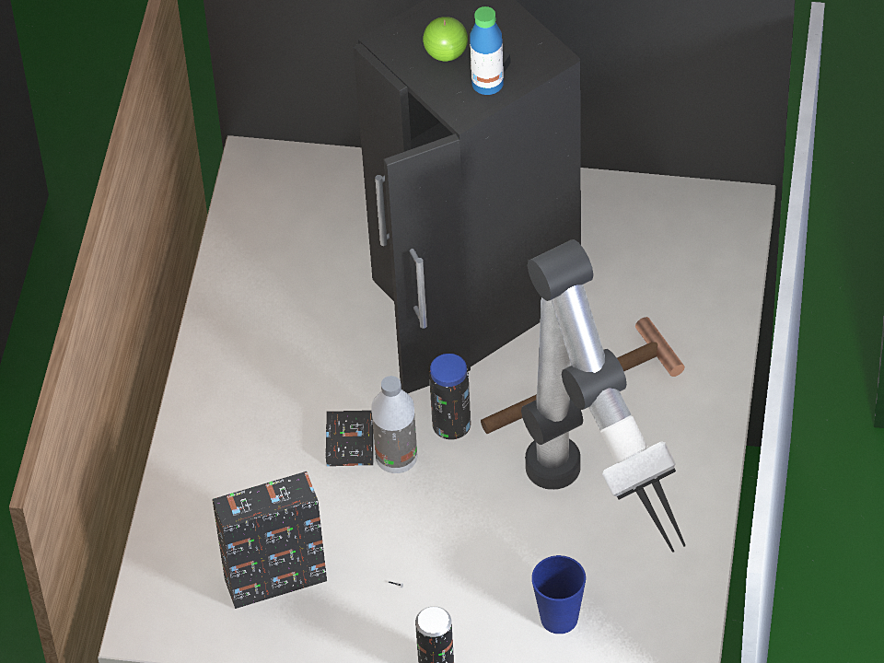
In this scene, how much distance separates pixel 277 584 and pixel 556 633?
0.43 meters

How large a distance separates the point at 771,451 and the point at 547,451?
0.53 m

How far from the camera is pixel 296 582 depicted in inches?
202.57

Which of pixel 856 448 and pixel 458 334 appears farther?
pixel 856 448

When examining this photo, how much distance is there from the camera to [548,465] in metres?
5.24

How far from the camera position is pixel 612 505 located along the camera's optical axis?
5237mm

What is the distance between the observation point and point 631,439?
16.060 feet

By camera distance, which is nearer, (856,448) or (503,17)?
(503,17)

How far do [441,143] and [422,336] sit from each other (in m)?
0.43

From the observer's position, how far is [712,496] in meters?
5.24

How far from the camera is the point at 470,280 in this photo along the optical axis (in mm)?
5243

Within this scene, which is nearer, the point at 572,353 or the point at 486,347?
the point at 572,353

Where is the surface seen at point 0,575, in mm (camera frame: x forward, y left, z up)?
(6087, 790, -437)

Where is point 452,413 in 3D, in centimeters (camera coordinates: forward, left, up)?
(526.4, -1.6, -12.8)

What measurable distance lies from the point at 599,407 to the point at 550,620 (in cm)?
36.7

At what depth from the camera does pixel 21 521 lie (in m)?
4.82

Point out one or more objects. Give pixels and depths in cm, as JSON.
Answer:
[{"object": "box", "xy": [270, 540], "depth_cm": 503.7}, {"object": "cup", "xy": [559, 592], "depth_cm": 511.0}]

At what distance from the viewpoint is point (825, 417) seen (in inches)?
245.56
